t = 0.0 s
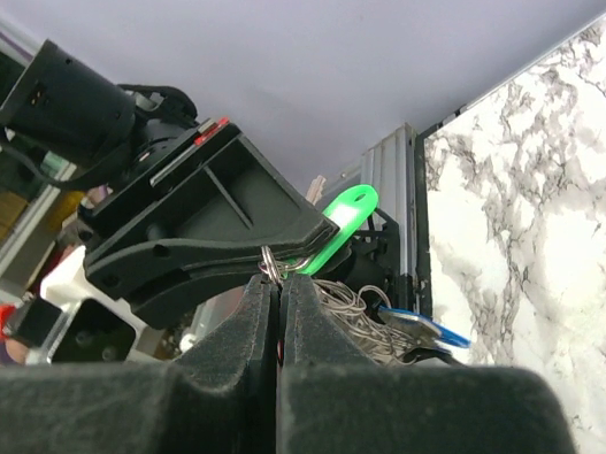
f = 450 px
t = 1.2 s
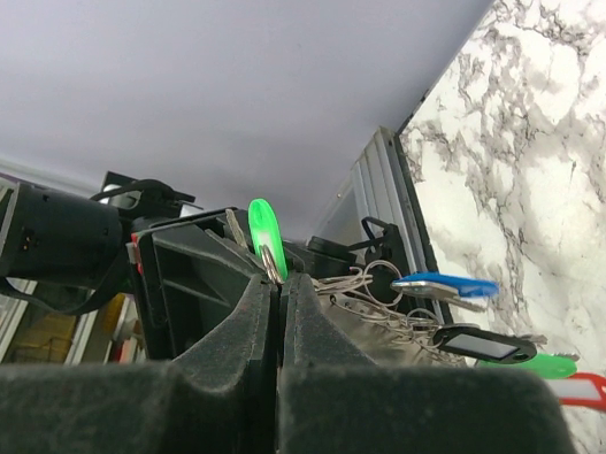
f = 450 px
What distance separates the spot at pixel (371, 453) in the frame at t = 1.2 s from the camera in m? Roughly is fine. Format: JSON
{"answer_m": 0.03}
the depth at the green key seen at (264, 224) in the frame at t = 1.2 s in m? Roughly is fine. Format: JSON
{"answer_m": 0.16}
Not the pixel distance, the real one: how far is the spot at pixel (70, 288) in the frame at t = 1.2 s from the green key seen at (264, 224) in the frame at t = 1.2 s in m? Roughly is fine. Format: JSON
{"answer_m": 0.19}
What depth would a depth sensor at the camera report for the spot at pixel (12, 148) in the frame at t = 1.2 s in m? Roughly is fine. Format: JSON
{"answer_m": 0.70}
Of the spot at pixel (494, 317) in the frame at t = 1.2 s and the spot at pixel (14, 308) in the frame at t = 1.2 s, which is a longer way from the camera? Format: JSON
{"answer": "spot at pixel (14, 308) in the frame at t = 1.2 s"}
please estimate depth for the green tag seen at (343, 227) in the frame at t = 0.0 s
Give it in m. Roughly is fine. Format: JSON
{"answer_m": 0.17}
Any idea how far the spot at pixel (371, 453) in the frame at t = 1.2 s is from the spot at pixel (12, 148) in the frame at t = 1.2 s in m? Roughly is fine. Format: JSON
{"answer_m": 0.83}
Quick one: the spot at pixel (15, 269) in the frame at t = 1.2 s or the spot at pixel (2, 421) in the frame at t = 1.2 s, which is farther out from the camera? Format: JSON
{"answer": "spot at pixel (15, 269) in the frame at t = 1.2 s"}
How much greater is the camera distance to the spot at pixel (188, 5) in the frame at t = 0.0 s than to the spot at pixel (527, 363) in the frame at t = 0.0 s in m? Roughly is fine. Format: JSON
{"answer_m": 0.25}
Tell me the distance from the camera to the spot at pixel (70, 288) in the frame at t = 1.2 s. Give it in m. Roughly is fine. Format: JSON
{"answer_m": 0.29}
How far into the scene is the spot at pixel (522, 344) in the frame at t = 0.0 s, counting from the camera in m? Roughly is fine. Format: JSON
{"answer_m": 0.36}
